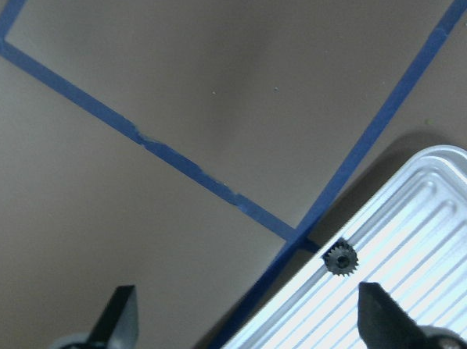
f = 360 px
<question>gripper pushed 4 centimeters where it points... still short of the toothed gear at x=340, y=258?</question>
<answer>yes</answer>
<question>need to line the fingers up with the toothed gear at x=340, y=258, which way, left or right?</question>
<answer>right</answer>
